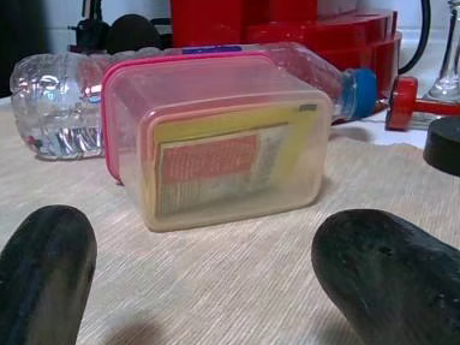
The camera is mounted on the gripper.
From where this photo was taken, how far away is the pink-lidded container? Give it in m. About 0.191 metres
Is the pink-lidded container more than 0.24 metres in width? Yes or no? No
